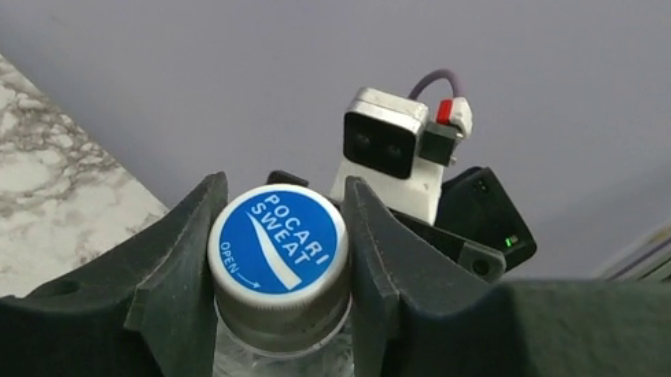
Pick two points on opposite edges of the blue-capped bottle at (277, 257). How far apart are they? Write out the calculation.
Physical span ≈ 3.7 cm
Edge pixels: (275, 184), (281, 355)
Apparent span = √((281 - 275)² + (355 - 184)²) = 171 px
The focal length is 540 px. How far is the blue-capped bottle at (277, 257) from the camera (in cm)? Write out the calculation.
Distance from the camera = focal length × physical span / apparent span = 540 × 3.7 / 171 = 11.7 cm
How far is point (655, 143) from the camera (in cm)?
66.1
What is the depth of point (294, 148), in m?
0.75
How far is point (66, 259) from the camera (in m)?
0.57
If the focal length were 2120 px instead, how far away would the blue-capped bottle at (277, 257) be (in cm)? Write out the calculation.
Distance from the camera = focal length × physical span / apparent span = 2120 × 3.7 / 171 = 45.9 cm
